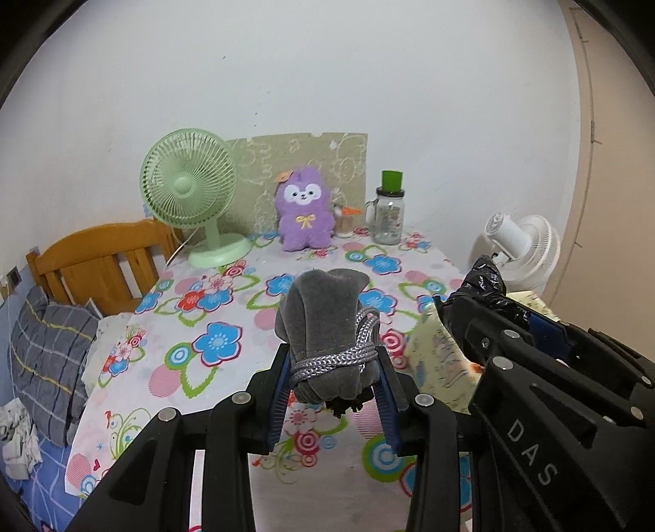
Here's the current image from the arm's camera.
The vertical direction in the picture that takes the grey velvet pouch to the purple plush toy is up.
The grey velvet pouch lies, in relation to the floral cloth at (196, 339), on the right side of it in the image.
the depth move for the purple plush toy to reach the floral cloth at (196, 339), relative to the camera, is closer
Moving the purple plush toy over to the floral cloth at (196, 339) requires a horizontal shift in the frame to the left.
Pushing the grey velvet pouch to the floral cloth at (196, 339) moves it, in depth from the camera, farther
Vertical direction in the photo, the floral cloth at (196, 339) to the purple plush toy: up.
